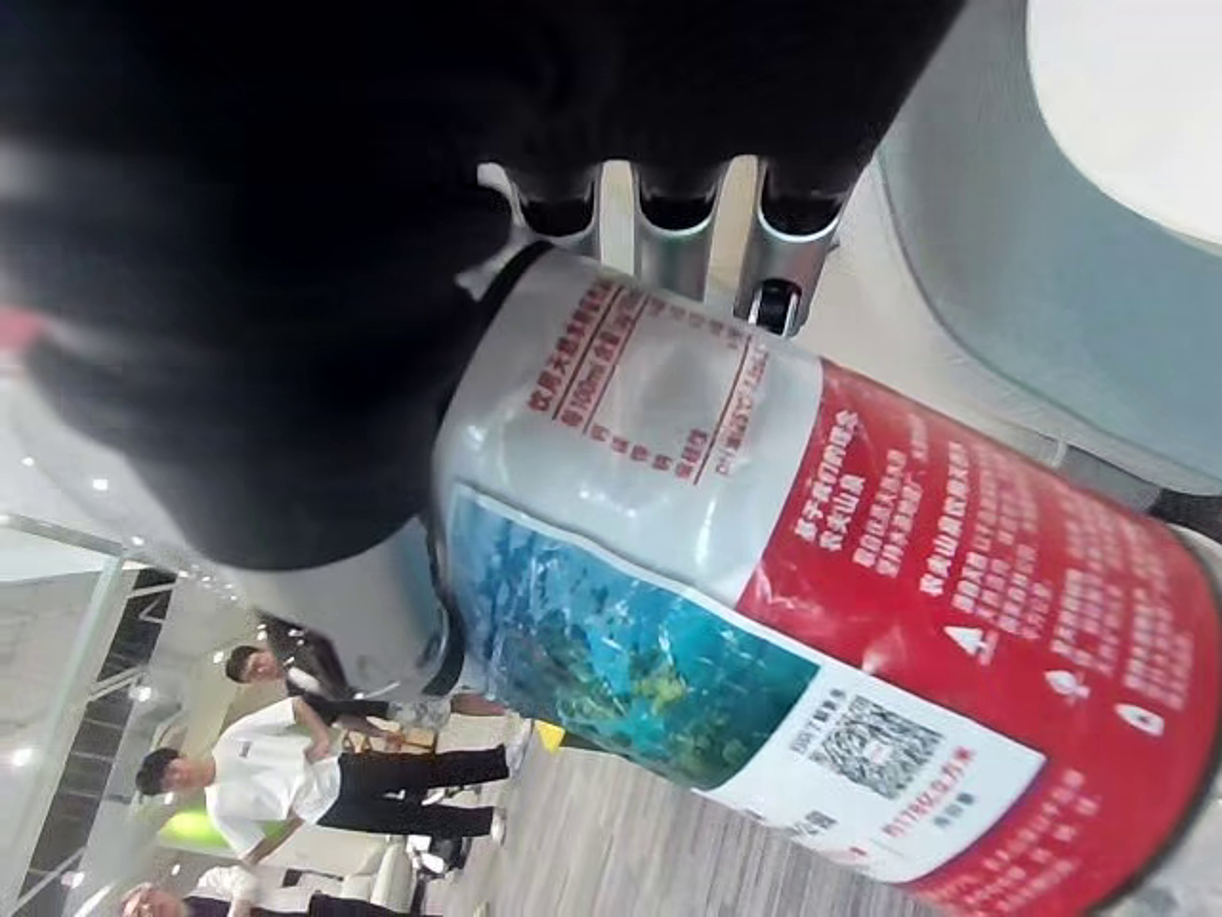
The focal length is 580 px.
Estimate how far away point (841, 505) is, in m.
0.08
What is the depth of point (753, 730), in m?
0.08
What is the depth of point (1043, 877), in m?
0.08
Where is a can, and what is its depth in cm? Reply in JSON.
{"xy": [728, 562], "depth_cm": 7.5}
